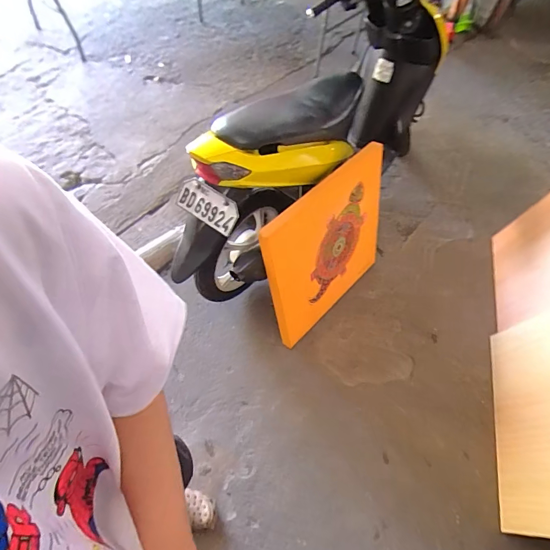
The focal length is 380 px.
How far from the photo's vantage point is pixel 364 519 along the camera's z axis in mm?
1277

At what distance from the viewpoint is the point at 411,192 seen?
2.126 meters

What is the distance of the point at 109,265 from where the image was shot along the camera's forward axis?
0.300m

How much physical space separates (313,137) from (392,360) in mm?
940

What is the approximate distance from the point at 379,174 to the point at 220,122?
2.082 ft

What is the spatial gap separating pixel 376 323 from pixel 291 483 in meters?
0.720

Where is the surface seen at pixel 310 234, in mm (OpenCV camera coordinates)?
(121, -140, 1325)

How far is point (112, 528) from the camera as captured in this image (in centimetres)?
43.2

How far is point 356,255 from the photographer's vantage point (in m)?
1.618

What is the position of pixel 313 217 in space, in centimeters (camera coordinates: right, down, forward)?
(13.1, -19.5, 130.4)

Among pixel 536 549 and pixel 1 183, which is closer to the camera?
pixel 1 183

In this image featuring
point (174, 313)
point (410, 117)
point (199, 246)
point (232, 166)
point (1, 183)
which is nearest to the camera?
point (1, 183)

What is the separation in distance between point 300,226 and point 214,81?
71.76 inches

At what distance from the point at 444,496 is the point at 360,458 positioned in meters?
0.298

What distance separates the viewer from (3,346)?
0.238 metres

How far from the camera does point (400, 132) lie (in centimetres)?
191.3

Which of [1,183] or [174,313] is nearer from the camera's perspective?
[1,183]

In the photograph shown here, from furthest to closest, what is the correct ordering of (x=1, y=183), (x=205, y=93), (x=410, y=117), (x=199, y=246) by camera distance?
(x=205, y=93) → (x=410, y=117) → (x=199, y=246) → (x=1, y=183)

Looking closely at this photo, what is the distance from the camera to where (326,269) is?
1503mm

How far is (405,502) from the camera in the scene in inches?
51.58

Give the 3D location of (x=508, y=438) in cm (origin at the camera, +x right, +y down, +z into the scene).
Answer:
(83.1, 58.0, 136.7)

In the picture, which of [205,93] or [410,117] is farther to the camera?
[205,93]

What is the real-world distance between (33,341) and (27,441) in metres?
0.082
